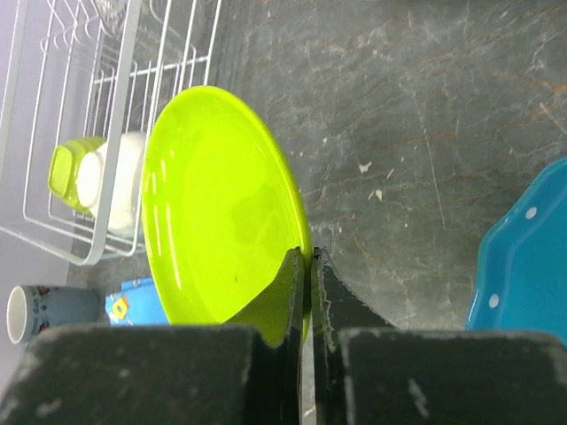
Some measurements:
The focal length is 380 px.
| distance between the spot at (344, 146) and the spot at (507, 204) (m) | 0.129 |
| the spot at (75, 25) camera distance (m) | 0.641 |
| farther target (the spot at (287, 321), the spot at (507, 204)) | spot at (507, 204) |
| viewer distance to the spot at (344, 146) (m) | 0.305 |
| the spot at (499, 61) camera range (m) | 0.233 |
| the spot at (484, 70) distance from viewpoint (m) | 0.239 |
